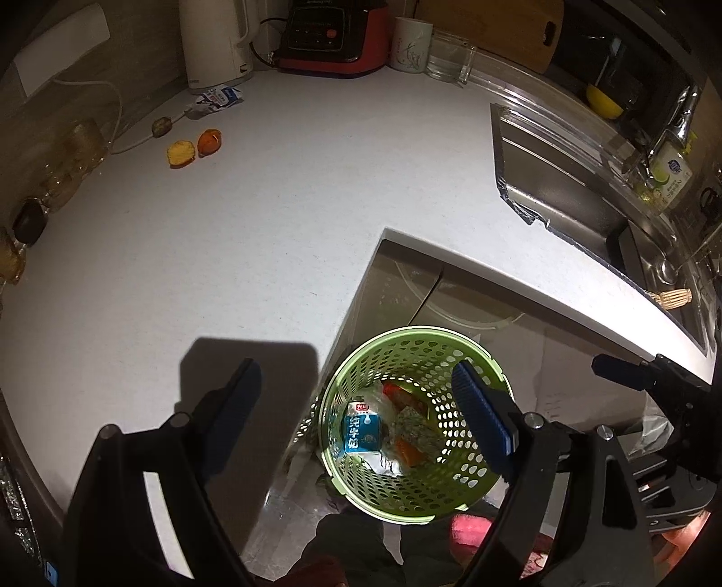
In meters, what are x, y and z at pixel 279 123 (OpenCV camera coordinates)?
(-0.107, -0.236, 0.324)

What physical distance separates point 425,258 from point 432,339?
5.91 inches

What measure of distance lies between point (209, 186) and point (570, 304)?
40.1cm

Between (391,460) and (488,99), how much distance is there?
2.585 feet

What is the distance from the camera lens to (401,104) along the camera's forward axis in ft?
1.226

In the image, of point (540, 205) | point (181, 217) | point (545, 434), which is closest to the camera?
point (545, 434)

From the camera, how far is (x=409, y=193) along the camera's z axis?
26.5 centimetres

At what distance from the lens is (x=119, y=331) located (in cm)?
17.5

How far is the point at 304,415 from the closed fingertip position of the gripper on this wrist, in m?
0.066

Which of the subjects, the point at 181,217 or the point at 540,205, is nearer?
the point at 181,217

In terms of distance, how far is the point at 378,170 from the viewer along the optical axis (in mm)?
280

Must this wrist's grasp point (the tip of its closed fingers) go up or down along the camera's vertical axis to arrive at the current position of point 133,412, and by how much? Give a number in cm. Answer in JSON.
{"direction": "down", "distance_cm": 5.6}

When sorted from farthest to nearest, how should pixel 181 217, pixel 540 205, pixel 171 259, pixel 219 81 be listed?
pixel 540 205, pixel 219 81, pixel 181 217, pixel 171 259

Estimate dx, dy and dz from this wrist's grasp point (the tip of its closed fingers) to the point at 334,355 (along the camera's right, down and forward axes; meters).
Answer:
(-0.015, 0.009, 0.064)

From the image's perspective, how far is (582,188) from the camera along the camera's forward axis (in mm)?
481

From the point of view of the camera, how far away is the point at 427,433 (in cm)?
45.8

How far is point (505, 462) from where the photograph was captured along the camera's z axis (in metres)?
0.063

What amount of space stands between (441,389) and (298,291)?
0.396 m

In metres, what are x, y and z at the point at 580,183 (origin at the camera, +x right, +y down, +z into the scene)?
(0.555, -0.272, 0.474)

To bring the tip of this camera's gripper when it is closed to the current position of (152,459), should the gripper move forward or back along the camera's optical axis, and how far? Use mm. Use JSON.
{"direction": "back", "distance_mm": 79}

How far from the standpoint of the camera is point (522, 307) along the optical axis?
0.268 m

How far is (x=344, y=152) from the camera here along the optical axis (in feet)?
0.962

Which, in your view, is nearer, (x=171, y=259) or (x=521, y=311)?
(x=171, y=259)

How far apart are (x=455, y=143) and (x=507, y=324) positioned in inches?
9.97

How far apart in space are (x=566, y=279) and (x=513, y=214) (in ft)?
0.308

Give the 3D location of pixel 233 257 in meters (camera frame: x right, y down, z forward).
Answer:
(-0.102, -0.030, 0.216)

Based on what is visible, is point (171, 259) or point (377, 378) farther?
point (377, 378)
